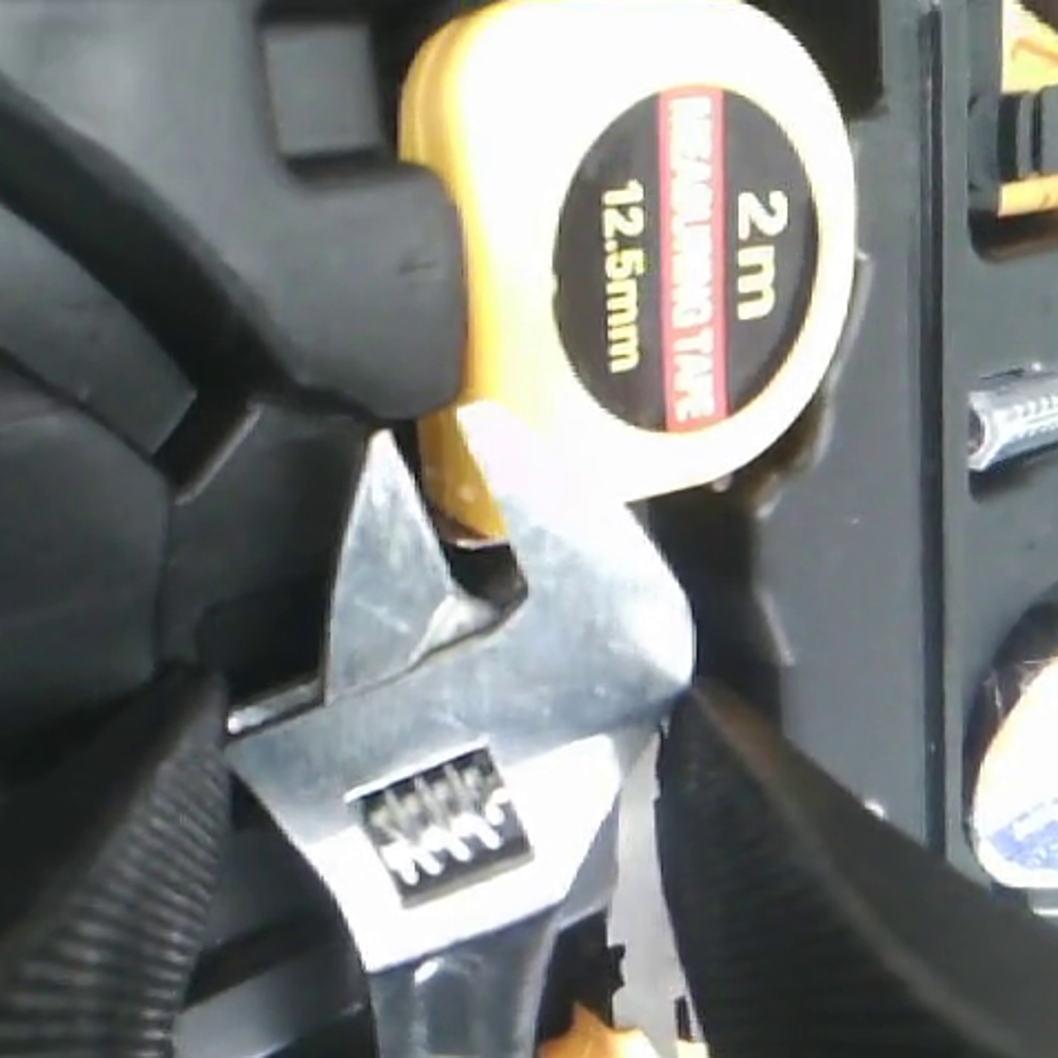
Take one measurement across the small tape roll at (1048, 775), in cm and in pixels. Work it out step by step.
Actual size: about 5.6 cm
Opposite edges: (1050, 597), (1050, 890)
Size in pixels = 890 - 597 = 293 px
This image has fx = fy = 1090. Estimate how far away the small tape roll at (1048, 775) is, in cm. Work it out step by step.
Distance from the camera = focal length * actual size / size in pixels = 1090 * 5.6 / 293 = 20.8 cm
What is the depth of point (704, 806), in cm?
10.3
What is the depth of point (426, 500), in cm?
14.1
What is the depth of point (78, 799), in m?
0.09
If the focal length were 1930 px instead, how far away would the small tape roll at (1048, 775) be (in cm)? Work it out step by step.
Distance from the camera = focal length * actual size / size in pixels = 1930 * 5.6 / 293 = 36.9 cm
